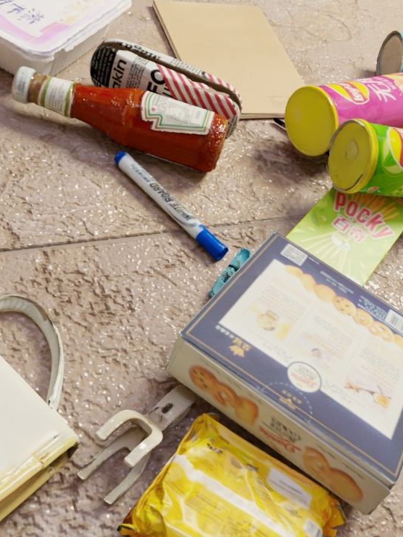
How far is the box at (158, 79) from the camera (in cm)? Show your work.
Edges: (92, 55), (240, 113)
True size ≈ 16.2 cm
Size in the image = √((240 - 92)² + (113 - 55)²) = 159 px
Focal length ≈ 680 px
Distance = focal length × true size / size in the image = 680 × 16.2 / 159 = 69.3 cm
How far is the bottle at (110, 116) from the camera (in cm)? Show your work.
Edges: (13, 79), (222, 146)
True size ≈ 21.3 cm
Size in the image = √((222 - 13)² + (146 - 79)²) = 219 px
Distance = focal length × true size / size in the image = 680 × 21.3 / 219 = 66.1 cm
